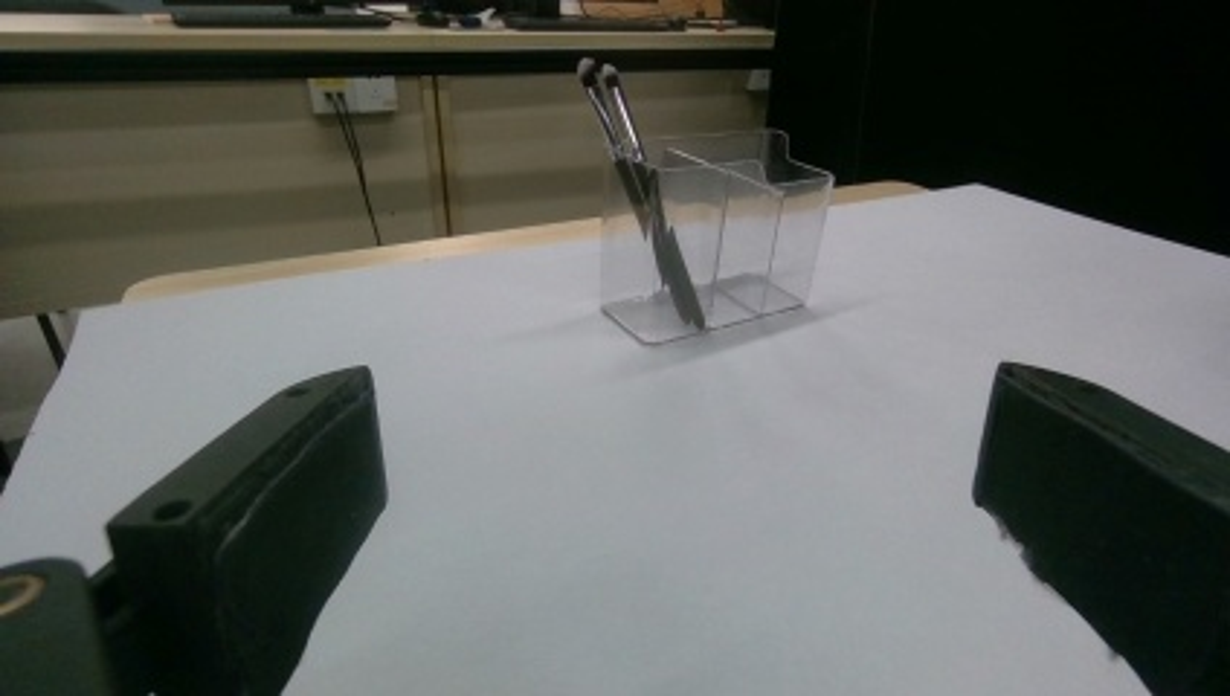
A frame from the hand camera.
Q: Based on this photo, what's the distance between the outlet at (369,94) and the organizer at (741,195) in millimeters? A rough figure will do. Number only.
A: 1214
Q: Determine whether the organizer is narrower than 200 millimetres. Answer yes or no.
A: yes
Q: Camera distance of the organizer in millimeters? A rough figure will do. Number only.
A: 333
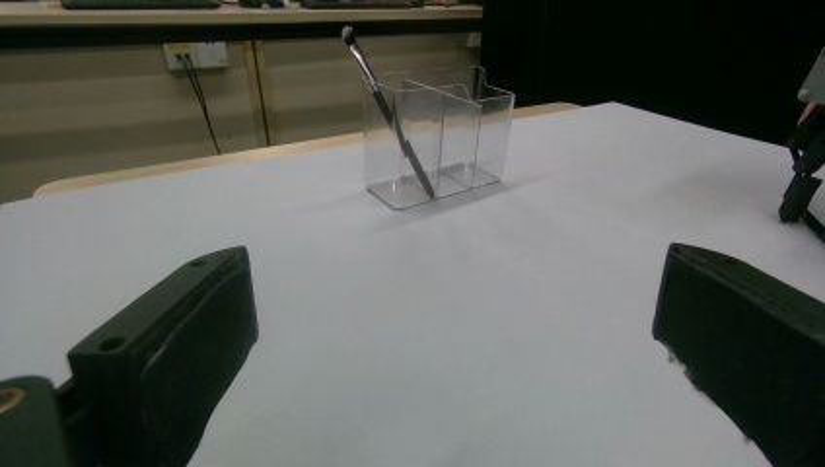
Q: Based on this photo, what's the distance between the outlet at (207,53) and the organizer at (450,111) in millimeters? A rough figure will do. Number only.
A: 1214
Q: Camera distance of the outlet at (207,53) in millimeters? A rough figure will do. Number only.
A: 1263
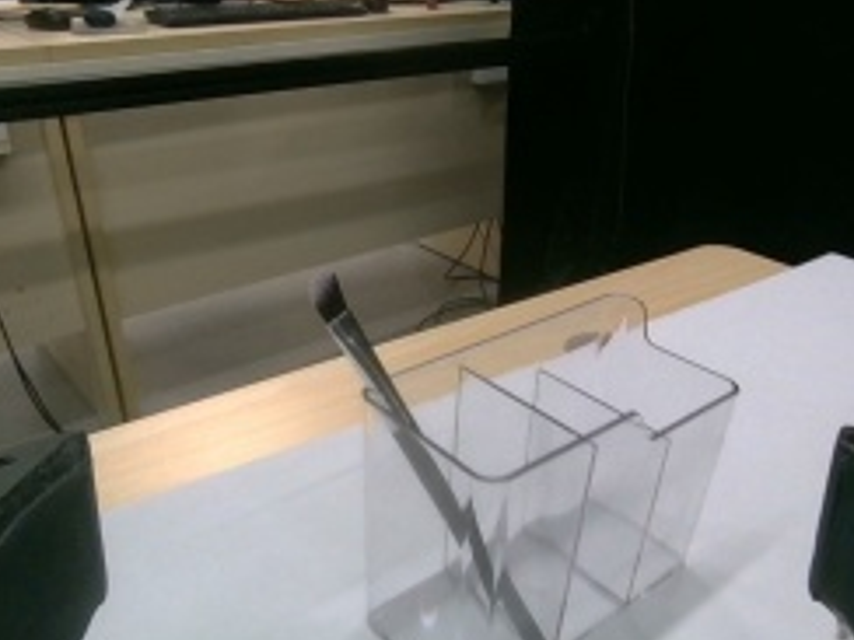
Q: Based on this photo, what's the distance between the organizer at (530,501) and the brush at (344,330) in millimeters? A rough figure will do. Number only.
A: 72
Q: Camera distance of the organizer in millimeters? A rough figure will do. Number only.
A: 211
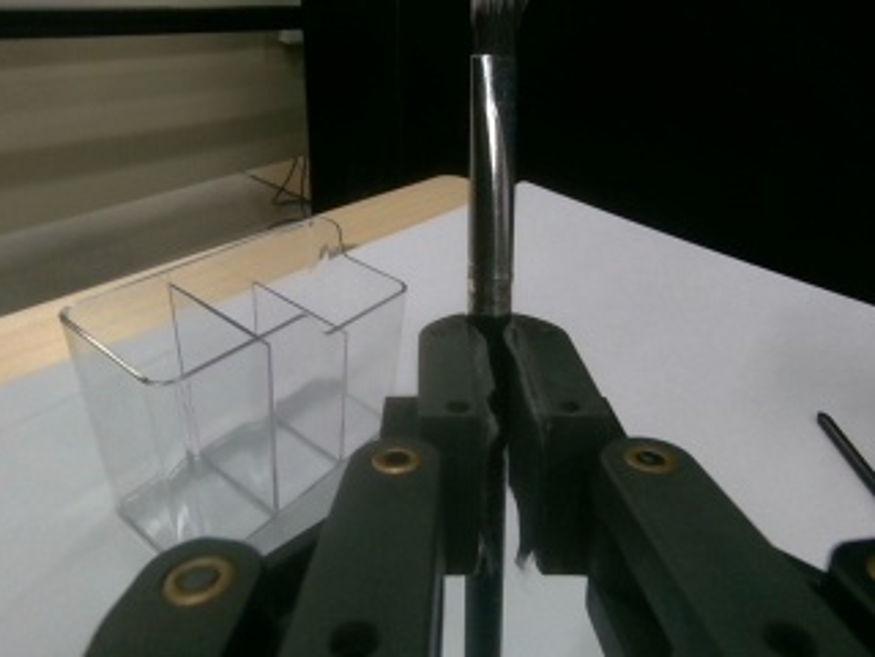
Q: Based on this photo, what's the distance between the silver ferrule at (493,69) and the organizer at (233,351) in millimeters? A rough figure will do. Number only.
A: 134
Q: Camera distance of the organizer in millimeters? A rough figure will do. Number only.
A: 195
